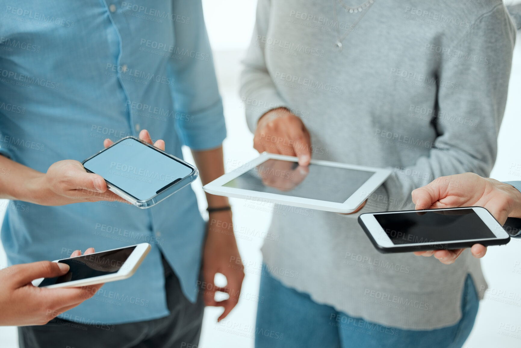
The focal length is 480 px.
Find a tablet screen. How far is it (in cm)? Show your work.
Position in the image: (302, 180)
Endpoints: (224, 183), (366, 180)
Span in pixels = √((366 − 224)² + (183 − 180)²) = 142 px
Actual span ≈ 17.9 cm
Depth = focal length × actual span / span in pixels = 480 × 17.9 / 142 = 60.5 cm
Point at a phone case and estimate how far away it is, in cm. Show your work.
Position in the image: (429, 246)
Endpoints: (367, 236), (508, 242)
Span in pixels = √((508 − 367)² + (242 − 236)²) = 141 px
Actual span ≈ 14.1 cm
Depth = focal length × actual span / span in pixels = 480 × 14.1 / 141 = 48.0 cm
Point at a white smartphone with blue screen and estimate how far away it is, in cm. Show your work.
Position in the image: (140, 171)
Endpoints: (84, 161), (193, 180)
Span in pixels = √((193 − 84)² + (180 − 161)²) = 111 px
Actual span ≈ 12.7 cm
Depth = focal length × actual span / span in pixels = 480 × 12.7 / 111 = 54.9 cm
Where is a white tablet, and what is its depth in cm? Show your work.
Position in the image: (301, 183)
Endpoints: (206, 185), (379, 185)
Span in pixels = 379 − 206 = 173 px
Actual span ≈ 21.5 cm
Depth = focal length × actual span / span in pixels = 480 × 21.5 / 173 = 59.7 cm
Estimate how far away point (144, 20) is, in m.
0.60
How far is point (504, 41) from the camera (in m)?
0.54
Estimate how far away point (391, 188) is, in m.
0.61
